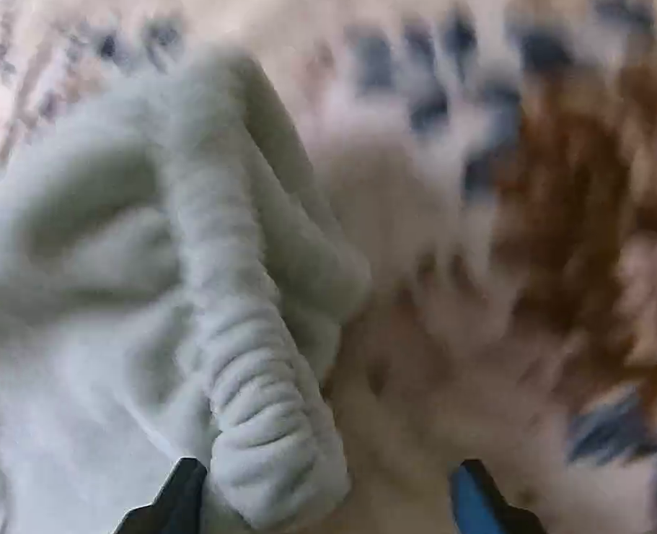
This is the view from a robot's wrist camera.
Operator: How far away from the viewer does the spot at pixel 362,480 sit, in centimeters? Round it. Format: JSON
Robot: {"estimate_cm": 20}
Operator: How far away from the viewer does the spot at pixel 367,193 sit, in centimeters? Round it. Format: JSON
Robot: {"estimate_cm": 20}
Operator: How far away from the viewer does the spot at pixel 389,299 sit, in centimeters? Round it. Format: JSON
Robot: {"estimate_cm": 19}
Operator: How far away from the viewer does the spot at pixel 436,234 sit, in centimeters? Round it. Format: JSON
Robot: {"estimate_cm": 19}
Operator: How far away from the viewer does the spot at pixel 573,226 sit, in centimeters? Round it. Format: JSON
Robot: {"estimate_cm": 16}
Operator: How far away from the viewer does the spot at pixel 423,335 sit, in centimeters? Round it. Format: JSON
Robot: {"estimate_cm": 19}
